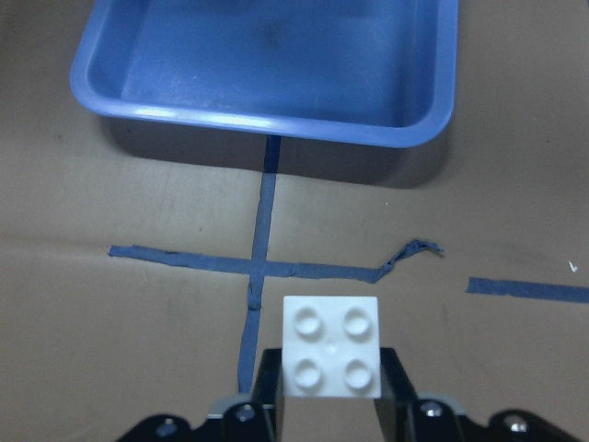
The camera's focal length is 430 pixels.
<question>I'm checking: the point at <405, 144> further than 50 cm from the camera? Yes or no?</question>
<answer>No.</answer>
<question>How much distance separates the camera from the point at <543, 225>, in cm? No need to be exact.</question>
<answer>Approximately 28 cm.</answer>
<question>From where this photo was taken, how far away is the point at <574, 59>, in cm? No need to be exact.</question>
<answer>Approximately 32 cm.</answer>
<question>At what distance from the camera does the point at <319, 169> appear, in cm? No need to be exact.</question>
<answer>Approximately 30 cm.</answer>
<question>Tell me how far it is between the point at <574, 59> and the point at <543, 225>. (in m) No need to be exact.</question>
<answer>Approximately 0.14 m.</answer>
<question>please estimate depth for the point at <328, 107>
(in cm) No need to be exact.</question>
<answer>Approximately 32 cm.</answer>
